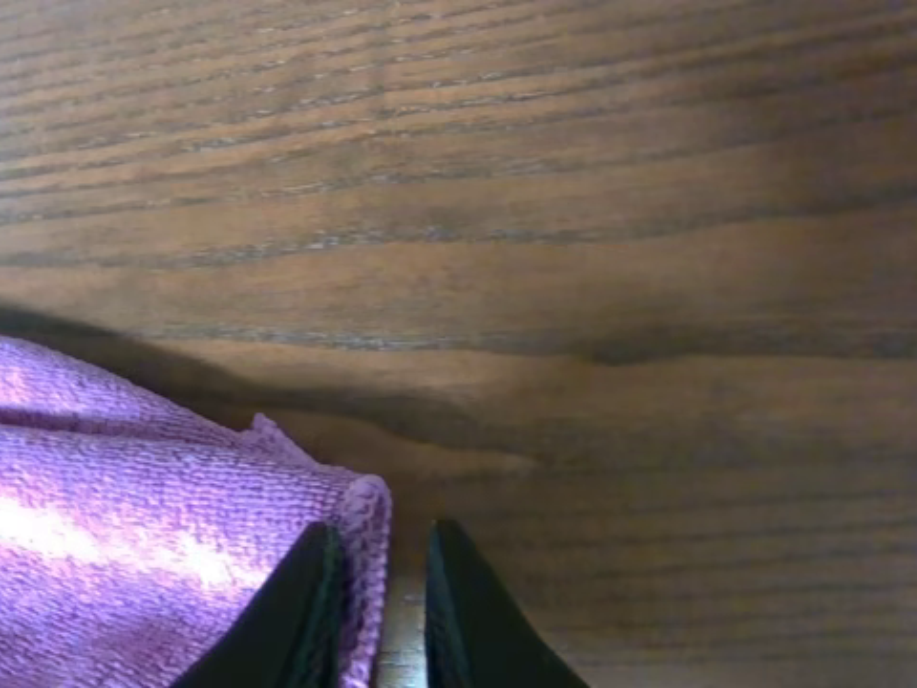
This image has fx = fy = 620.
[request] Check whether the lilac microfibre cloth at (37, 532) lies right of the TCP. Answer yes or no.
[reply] No
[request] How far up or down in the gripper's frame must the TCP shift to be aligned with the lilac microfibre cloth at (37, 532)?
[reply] 2.2 cm down
